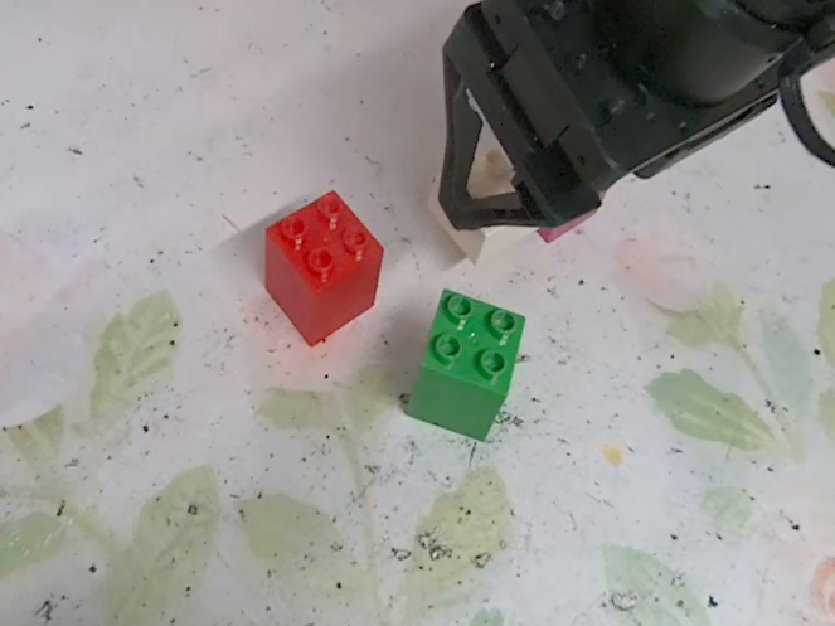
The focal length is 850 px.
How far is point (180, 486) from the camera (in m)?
0.291
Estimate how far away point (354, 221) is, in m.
0.311
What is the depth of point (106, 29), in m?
0.394
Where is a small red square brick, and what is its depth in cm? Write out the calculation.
Location: (324, 255)
Endpoints: (288, 215), (356, 317)
Apparent size = sqrt((356 - 288)**2 + (317 - 215)**2) = 123 px
Physical size ~ 4.4 cm
Depth = focal length * physical size / apparent size = 850 * 4.4 / 123 = 30.4 cm
